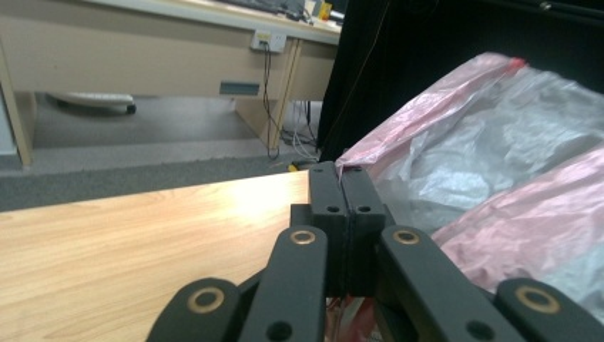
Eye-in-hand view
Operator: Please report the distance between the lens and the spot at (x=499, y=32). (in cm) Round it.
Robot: Depth: 112 centimeters.
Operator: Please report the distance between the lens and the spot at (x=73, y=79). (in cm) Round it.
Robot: Depth: 119 centimeters.
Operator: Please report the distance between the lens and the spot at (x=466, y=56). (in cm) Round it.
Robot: Depth: 124 centimeters.
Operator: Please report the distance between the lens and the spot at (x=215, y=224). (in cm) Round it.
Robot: Depth: 44 centimeters.
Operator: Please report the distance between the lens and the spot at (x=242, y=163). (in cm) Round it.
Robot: Depth: 169 centimeters.
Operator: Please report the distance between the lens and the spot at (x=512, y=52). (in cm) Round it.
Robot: Depth: 110 centimeters.
